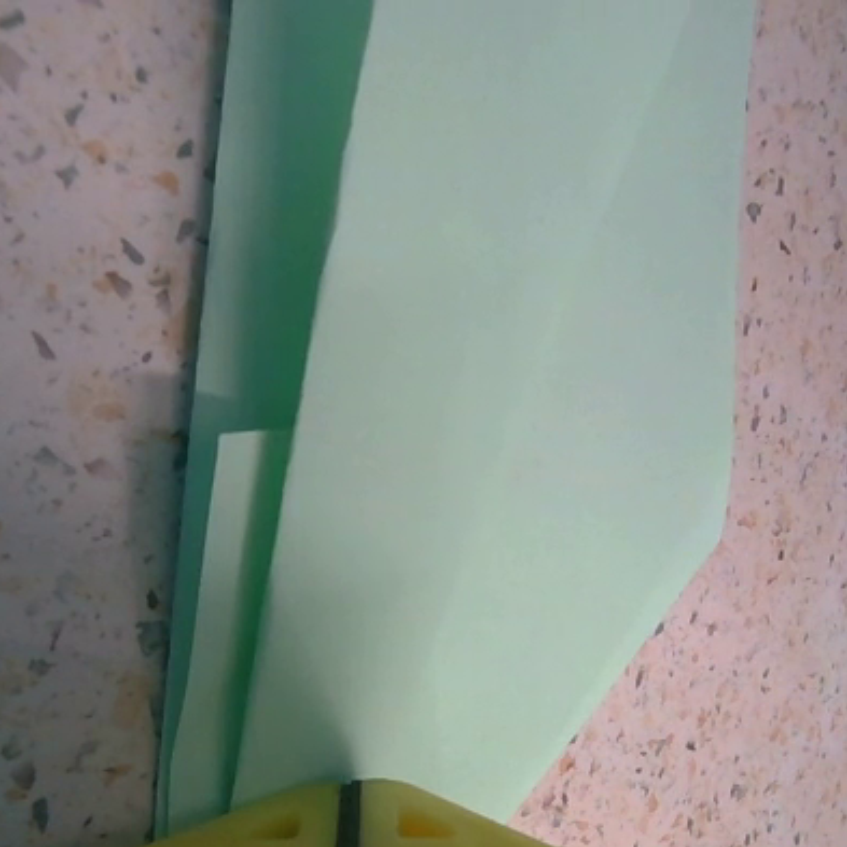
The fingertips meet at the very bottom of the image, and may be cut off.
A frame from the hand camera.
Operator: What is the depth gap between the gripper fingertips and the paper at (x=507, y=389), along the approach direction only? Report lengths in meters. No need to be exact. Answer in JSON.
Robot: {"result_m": 0.03}
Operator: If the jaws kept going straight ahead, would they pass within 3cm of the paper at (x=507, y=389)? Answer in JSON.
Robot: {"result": false}
